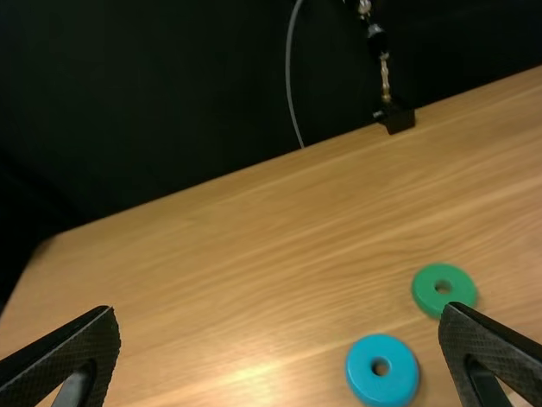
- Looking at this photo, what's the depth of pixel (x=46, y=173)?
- 64.3cm
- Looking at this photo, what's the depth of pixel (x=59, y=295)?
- 49.7cm
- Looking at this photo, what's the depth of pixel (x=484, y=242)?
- 36.6cm
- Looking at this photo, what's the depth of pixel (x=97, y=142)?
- 62.2cm
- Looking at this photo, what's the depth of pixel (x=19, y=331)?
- 46.7cm
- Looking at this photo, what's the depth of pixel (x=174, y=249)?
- 49.9cm
